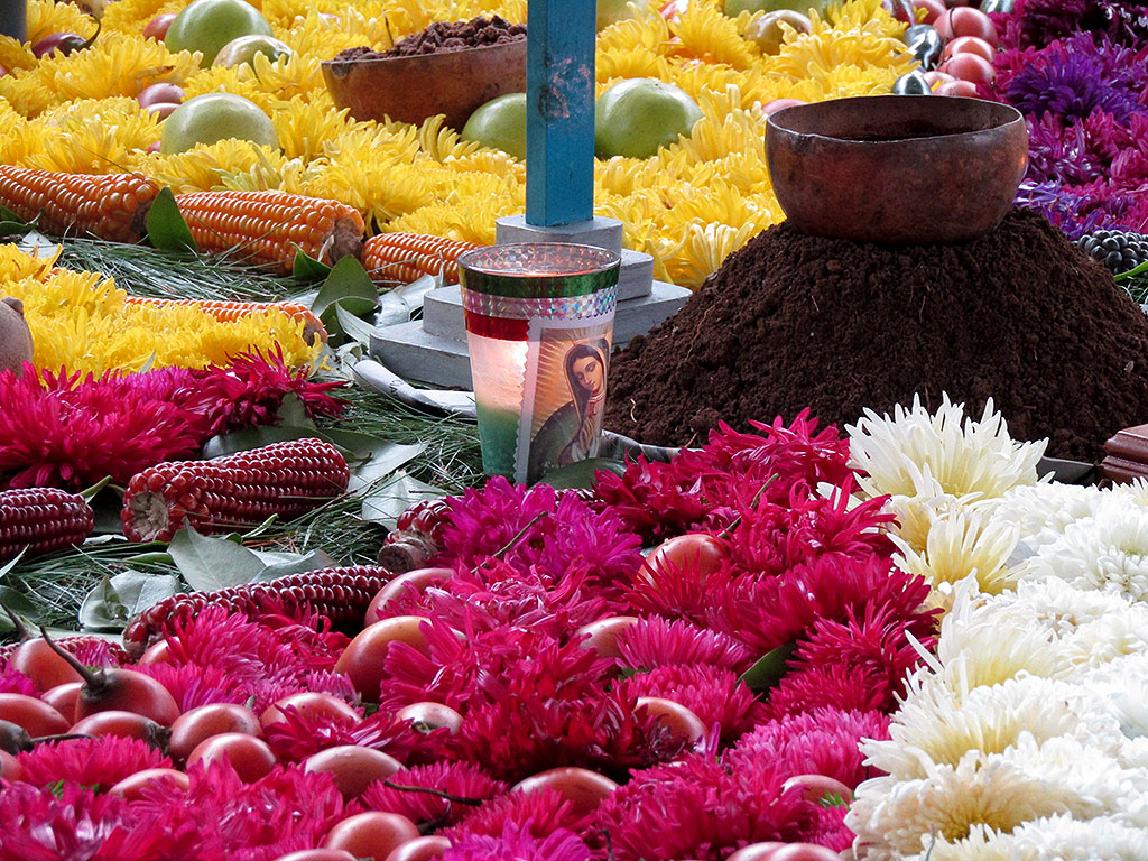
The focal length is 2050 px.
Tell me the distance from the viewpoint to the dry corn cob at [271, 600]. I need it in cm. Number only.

79.9

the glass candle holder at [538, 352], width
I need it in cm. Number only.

6.2

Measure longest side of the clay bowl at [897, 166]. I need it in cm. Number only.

12.2

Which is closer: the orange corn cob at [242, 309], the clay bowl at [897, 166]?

clay bowl

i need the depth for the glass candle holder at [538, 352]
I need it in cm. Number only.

91.7

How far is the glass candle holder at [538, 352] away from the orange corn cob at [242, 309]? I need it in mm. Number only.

286

